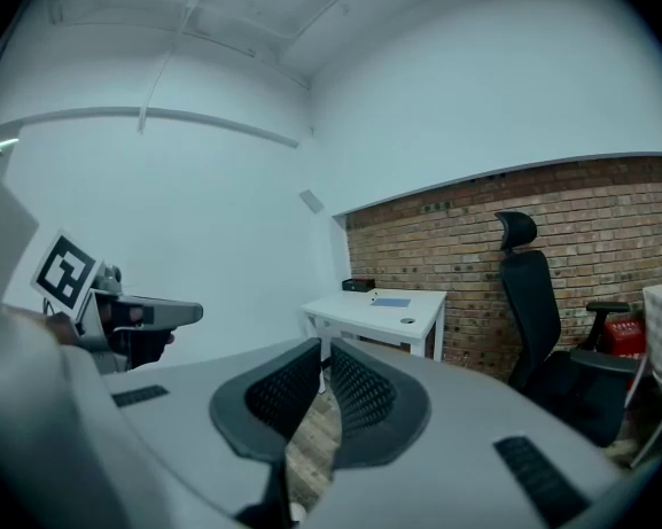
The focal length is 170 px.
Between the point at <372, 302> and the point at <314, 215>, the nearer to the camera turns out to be the point at <372, 302>.
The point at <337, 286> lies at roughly 58.3 inches from the camera.
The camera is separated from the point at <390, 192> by 42.3 inches.
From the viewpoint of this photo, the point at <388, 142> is 39.5 inches away.
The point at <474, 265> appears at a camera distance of 35.1 inches.
